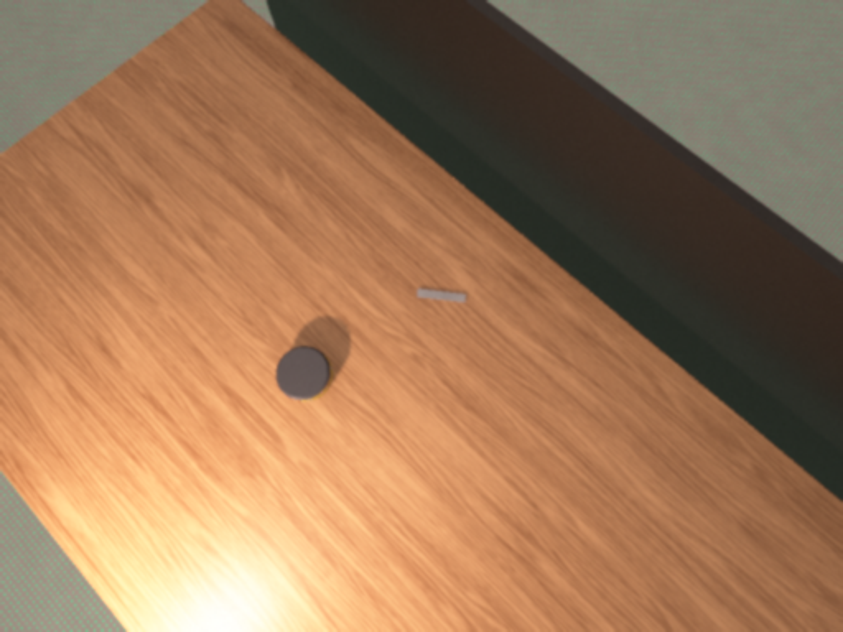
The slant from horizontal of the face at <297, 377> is 0°.
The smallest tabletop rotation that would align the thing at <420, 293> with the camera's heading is 85°.
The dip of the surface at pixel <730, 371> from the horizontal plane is 90°.
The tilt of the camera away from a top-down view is 15°.
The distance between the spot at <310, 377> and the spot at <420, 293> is 22.6 centimeters.
